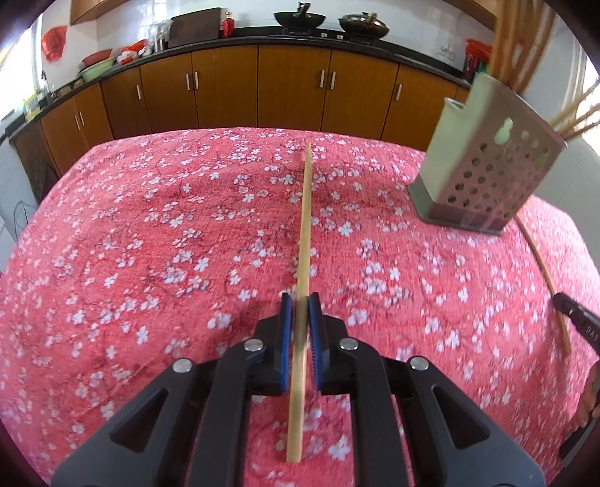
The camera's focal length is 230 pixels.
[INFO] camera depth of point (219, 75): 0.96 m
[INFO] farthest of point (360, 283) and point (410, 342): point (360, 283)
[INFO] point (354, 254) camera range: 0.16 m
